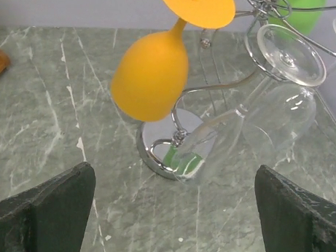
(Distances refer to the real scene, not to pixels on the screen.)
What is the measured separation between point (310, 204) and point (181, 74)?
0.287 m

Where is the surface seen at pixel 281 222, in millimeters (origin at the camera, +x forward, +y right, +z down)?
(106, 39, 34)

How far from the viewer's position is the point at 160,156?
0.550m

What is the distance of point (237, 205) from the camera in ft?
1.803

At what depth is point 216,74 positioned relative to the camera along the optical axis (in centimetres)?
72.5

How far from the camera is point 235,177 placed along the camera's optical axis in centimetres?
58.3

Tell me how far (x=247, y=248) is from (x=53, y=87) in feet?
1.447

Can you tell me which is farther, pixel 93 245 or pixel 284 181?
pixel 93 245

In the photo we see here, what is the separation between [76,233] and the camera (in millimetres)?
127

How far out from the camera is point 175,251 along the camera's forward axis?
1.565ft

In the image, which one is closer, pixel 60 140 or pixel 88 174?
pixel 88 174

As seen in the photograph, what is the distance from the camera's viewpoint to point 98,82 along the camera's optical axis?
0.618 m

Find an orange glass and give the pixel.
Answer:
(151, 80)

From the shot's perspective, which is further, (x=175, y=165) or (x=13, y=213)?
(x=175, y=165)

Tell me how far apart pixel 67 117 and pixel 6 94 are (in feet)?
0.351

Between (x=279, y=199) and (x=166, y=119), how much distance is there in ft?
1.601

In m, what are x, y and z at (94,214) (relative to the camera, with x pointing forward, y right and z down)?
(0.477, -0.109, 0.133)

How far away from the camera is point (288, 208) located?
98 millimetres
